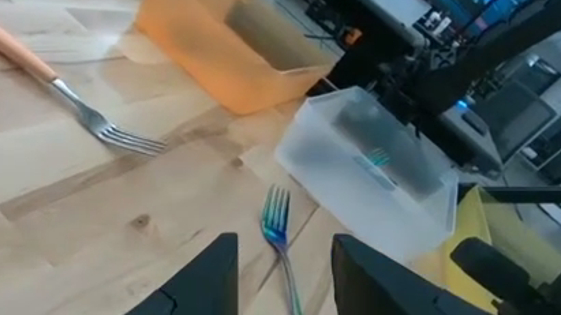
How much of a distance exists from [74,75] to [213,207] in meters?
0.152

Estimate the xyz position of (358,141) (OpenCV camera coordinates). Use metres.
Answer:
(0.111, -0.023, 0.653)

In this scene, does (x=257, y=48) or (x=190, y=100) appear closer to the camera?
(x=190, y=100)

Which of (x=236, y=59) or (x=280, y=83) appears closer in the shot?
(x=236, y=59)

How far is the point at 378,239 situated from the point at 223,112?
20.0 centimetres

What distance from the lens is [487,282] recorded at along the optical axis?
0.321 m

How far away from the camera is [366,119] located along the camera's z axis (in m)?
0.649

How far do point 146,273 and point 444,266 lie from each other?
15.16 inches

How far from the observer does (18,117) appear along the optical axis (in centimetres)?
26.4

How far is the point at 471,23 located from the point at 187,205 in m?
1.024

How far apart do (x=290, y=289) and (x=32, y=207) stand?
17.6cm

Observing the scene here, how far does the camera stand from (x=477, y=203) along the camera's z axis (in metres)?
0.580

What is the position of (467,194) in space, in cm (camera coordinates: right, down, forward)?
(26.1, 5.2, 63.9)

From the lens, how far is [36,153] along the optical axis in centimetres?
25.2

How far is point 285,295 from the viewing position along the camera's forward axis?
303 millimetres

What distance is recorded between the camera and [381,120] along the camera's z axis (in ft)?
2.114

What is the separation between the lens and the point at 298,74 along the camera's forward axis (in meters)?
0.519

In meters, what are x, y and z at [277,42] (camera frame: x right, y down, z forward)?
(-0.006, -0.171, 0.670)

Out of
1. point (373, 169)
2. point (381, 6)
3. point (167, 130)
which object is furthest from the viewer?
point (381, 6)

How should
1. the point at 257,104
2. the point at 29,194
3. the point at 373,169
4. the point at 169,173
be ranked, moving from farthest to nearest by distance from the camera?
the point at 257,104, the point at 373,169, the point at 169,173, the point at 29,194

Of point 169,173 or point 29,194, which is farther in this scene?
point 169,173

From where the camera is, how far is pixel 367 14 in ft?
3.441

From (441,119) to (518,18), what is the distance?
50.4 cm
